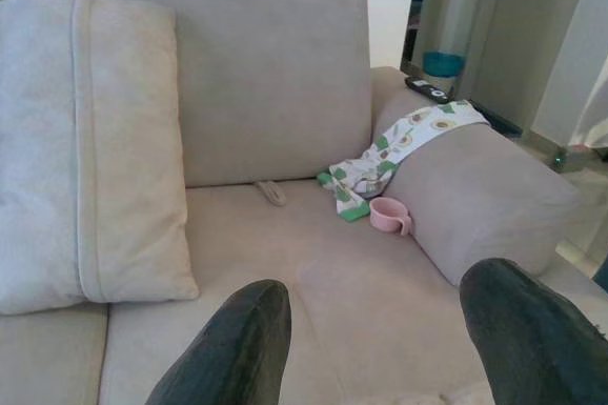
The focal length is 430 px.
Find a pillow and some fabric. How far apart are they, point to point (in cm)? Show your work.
Pillow: at (95, 205), depth ≈ 61.0 cm
Fabric: at (356, 180), depth ≈ 96.5 cm
Offset in the image plane ≈ 40.2 cm
Depth offset = 96.5 − 61.0 = 35.5 cm
Total distance = √(offset in the image plane² + depth offset²) = √(40.2² + 35.5²) = 53.6 cm
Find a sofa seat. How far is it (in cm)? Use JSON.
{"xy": [380, 324], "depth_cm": 68.6}
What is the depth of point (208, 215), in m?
0.86
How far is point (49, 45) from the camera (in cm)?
66.9
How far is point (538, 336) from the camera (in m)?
0.07
